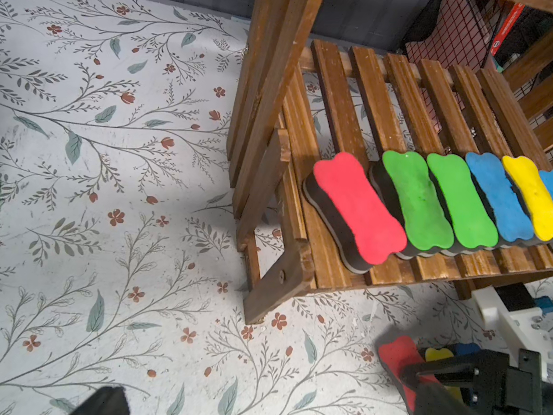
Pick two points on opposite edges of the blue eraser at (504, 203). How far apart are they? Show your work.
Real size ≈ 6.9 cm
Endpoints: (481, 154), (521, 240)
Size in the image = √((521 - 481)² + (240 - 154)²) = 95 px
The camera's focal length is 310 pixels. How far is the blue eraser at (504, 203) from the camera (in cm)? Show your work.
Depth = focal length × real size / size in the image = 310 × 6.9 / 95 = 22.5 cm
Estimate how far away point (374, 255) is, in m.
0.175
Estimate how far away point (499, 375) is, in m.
0.243
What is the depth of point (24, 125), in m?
0.327
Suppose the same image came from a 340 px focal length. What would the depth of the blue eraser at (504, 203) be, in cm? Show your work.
Depth = focal length × real size / size in the image = 340 × 6.9 / 95 = 24.7 cm
